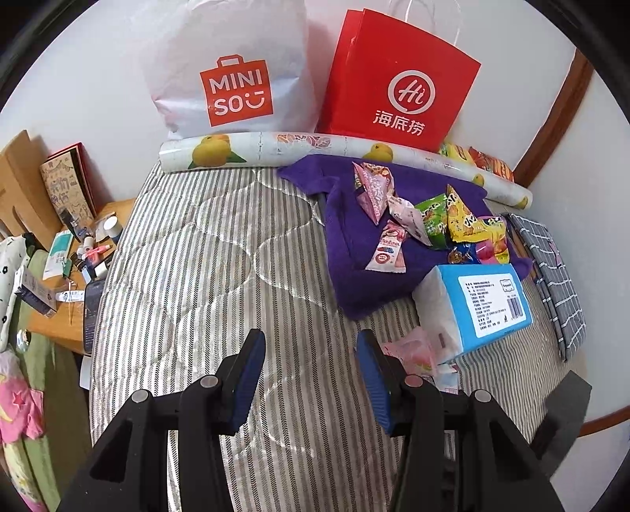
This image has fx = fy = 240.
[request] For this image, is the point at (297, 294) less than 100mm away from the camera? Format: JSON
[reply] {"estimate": false}
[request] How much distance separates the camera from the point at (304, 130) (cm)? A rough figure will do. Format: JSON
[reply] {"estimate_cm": 33}
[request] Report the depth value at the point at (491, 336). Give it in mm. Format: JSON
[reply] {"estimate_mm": 181}
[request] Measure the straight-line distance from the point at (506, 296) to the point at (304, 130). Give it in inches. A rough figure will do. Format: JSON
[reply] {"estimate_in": 14}
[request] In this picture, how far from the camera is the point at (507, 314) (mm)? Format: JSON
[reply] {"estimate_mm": 197}
